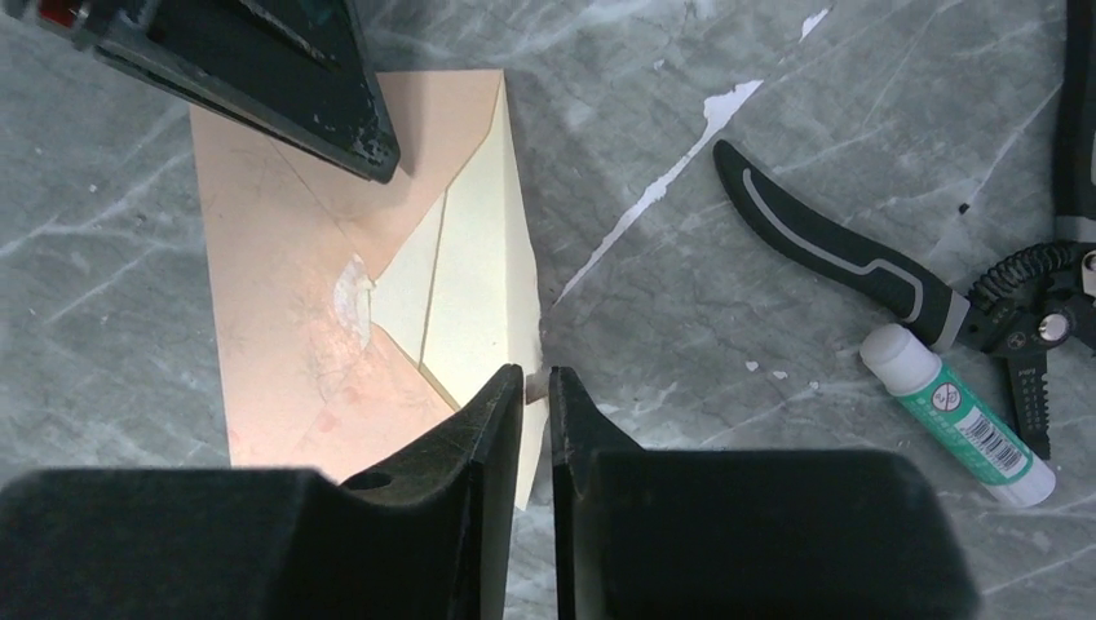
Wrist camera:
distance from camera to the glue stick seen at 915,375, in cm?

18.4 centimeters

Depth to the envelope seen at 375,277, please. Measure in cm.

20.7 centimeters

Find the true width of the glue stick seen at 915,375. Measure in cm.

1.8 centimeters

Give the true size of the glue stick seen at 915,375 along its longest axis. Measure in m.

0.081 meters

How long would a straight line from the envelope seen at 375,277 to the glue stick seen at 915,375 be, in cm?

19.0 centimeters

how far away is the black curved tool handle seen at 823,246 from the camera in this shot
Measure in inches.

7.3 inches

